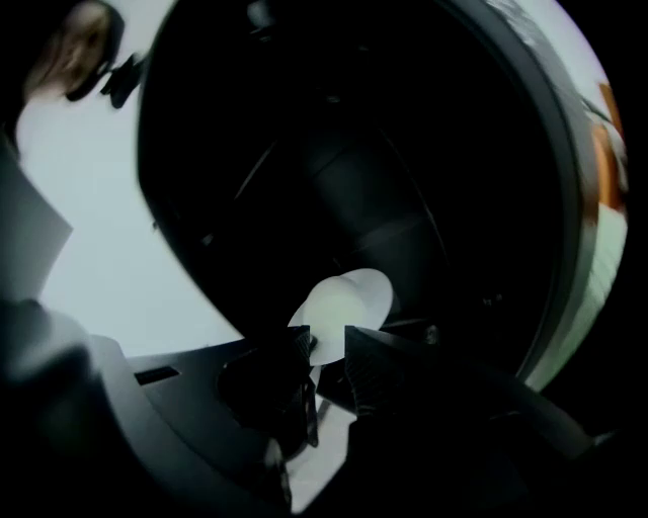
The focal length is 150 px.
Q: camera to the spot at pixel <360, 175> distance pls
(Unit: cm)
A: It's roughly 28.9 cm from the lens.
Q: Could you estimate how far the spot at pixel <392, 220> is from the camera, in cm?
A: 30.2 cm or so.
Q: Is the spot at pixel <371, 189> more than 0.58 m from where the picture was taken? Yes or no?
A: no
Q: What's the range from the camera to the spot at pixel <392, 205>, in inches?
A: 11.5 in, roughly.
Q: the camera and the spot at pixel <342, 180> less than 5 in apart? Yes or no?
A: no
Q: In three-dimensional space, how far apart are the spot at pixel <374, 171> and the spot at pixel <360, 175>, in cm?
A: It comes to 2.8 cm.
